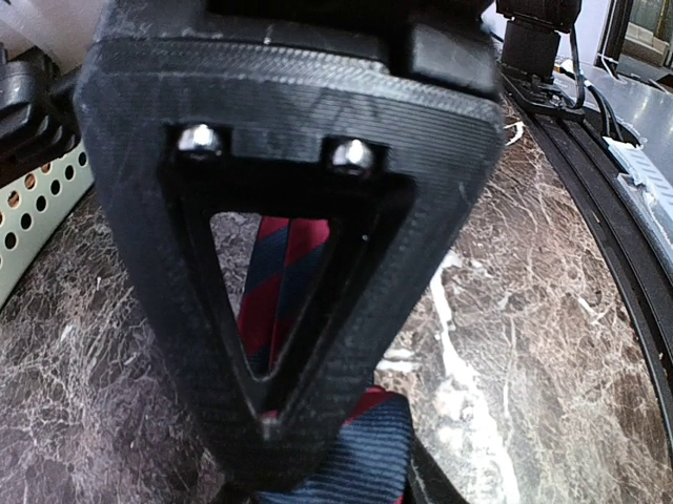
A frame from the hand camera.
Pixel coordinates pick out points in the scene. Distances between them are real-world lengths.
The estimated distance from the spot at (626, 186) to the spot at (453, 442) is 23 cm.
The distance from the camera to the spot at (296, 250) is 14 cm.
The spot at (201, 461) and the spot at (524, 22) are 43 cm apart.
The segment joining the spot at (616, 213) and the spot at (446, 453) has a length of 19 cm.
Seen from the camera, of the spot at (626, 186) and the spot at (201, 461) the further one is the spot at (626, 186).
The camera sees the spot at (616, 213) at a depth of 18 cm.
The scene depth at the spot at (524, 22) is 28 cm.
